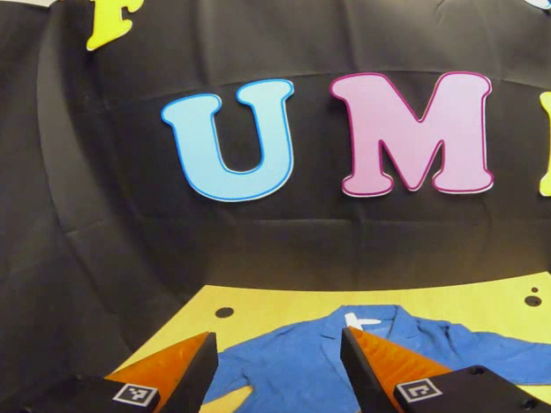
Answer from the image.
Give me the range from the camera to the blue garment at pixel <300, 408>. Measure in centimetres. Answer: 36
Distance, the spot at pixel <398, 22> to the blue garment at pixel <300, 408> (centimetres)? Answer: 87
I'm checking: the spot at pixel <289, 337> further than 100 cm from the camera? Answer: no
